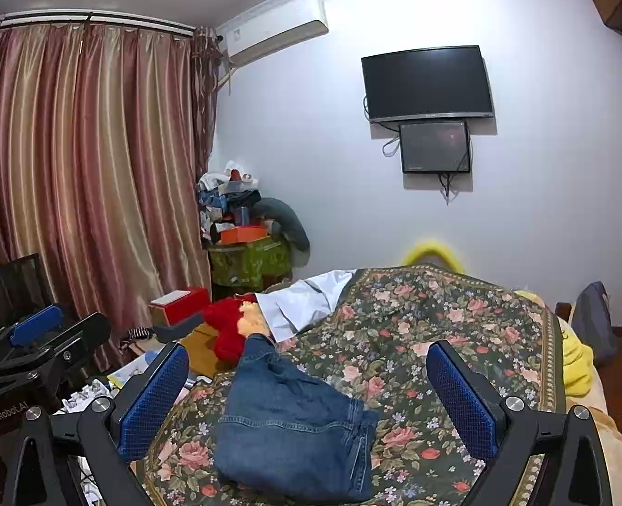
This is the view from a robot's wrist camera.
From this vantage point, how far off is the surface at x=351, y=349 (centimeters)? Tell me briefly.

That's 67.4 cm.

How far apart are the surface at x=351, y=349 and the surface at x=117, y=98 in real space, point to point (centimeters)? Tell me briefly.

About 203.1 cm.

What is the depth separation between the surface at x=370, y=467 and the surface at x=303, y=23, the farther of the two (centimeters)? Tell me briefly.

The surface at x=303, y=23 is 112.0 cm farther back.

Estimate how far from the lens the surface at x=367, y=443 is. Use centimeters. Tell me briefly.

About 37.8 cm.

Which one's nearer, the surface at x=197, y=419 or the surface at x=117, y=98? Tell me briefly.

Looks like the surface at x=197, y=419.

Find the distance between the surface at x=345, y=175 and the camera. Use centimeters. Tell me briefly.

It's 179.0 cm away.

